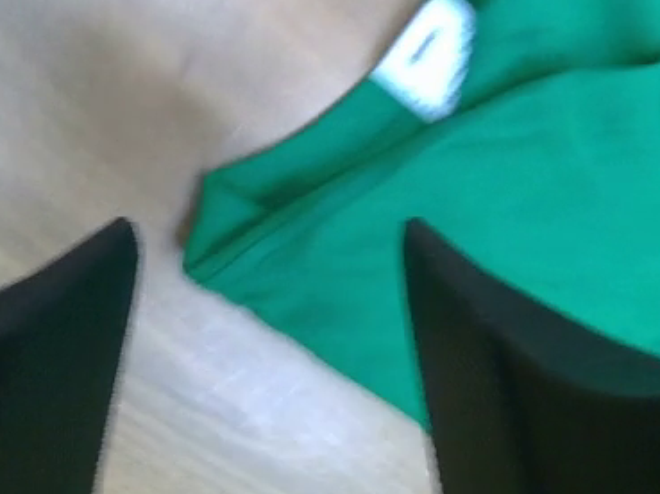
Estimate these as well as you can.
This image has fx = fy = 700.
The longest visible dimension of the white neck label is four centimetres.
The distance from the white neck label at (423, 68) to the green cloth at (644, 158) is ten centimetres.
